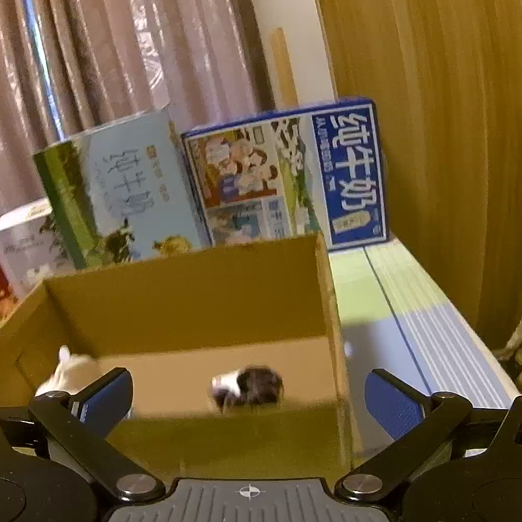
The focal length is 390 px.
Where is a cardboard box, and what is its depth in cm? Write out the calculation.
Location: (282, 173)
Opposite edges: (201, 197), (383, 167)
Apparent size = sqrt((383 - 201)^2 + (197 - 167)^2) = 184 px
Real size: about 27.6 cm
Distance from the camera = focal length * real size / apparent size = 390 * 27.6 / 184 = 58.5 cm
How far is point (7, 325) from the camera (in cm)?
35.4
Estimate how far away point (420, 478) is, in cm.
5.5
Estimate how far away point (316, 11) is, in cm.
51.6
